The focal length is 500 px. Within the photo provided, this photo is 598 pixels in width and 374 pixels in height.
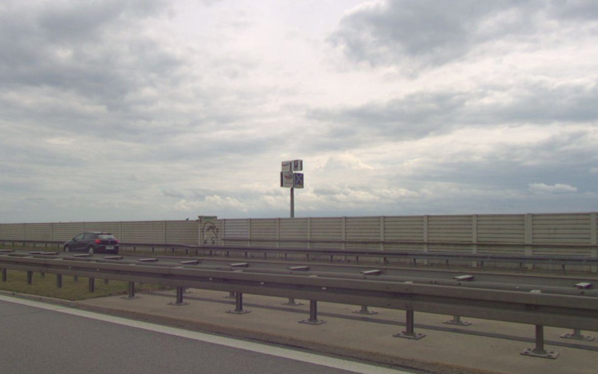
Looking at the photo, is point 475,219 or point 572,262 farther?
point 475,219

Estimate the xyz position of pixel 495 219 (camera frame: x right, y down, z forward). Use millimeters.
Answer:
(7704, 1308, 21328)

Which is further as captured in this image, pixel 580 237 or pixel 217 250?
pixel 217 250

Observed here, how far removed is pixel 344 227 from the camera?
82.0 ft

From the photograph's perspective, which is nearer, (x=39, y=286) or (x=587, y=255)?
(x=39, y=286)

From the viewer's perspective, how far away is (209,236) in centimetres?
3001

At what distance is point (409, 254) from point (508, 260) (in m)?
3.77

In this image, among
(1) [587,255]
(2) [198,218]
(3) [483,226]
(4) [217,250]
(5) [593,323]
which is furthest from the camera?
(2) [198,218]

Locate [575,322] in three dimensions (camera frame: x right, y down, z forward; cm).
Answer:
(247, 120, 488)

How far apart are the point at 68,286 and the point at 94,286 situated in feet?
1.98

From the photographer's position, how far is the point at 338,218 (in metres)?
25.3

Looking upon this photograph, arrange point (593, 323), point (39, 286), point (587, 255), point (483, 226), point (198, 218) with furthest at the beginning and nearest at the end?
point (198, 218), point (483, 226), point (587, 255), point (39, 286), point (593, 323)

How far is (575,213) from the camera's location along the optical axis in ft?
65.2

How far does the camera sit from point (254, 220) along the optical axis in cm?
2810

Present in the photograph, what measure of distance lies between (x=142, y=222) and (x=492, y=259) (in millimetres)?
23211

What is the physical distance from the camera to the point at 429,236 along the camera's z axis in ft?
74.4

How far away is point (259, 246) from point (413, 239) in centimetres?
858

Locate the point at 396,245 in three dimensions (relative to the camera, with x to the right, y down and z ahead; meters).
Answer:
(4.33, 2.60, 23.48)

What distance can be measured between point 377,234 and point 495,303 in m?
18.8

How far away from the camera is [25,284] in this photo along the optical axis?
36.9 ft

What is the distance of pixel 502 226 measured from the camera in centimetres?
2114

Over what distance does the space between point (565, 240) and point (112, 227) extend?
95.1ft

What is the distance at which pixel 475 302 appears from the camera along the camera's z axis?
17.7 feet
